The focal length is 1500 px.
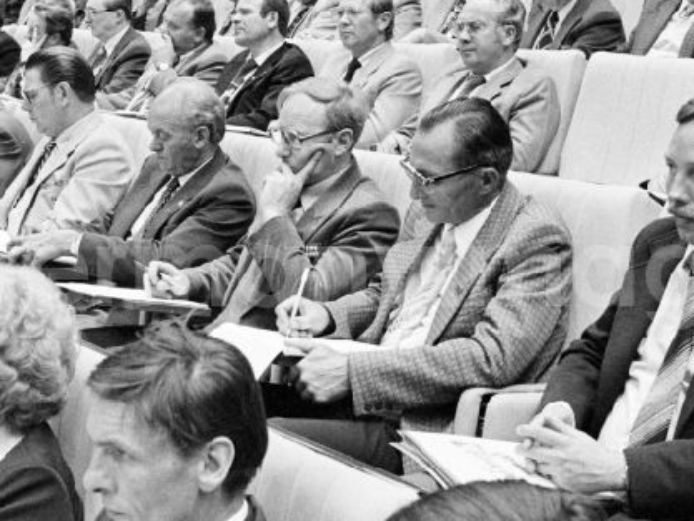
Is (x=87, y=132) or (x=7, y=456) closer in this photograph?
(x=7, y=456)

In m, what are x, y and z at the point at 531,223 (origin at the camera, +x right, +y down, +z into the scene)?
(0.35, -0.07, 2.85)

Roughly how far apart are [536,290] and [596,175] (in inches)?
46.3

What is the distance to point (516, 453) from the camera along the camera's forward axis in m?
2.28

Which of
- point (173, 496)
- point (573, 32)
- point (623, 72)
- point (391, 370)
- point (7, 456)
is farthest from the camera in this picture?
point (573, 32)

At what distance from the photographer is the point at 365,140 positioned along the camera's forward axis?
4603 mm

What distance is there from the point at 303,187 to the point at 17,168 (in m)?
1.73

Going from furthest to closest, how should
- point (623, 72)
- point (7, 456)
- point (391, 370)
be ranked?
1. point (623, 72)
2. point (391, 370)
3. point (7, 456)

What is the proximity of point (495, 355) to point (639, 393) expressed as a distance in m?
0.39

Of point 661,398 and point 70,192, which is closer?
point 661,398

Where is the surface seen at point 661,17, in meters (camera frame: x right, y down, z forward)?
(1.04, -0.80, 4.97)

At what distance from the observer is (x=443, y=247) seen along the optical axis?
2.99m

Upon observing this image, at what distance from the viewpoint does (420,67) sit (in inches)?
188

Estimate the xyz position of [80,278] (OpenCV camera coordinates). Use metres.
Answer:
(-0.67, 0.05, 3.77)

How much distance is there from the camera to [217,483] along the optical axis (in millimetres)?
1771

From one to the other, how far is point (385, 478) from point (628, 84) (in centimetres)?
233

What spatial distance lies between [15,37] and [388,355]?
5319mm

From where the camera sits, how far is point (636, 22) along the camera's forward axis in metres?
5.50

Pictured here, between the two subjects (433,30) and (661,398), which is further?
(433,30)

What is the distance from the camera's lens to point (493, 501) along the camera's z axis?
4.07 ft

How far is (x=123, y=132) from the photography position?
4.67 m

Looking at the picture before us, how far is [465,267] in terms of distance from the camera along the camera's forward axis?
2877mm

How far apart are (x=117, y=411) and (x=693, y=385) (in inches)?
37.6
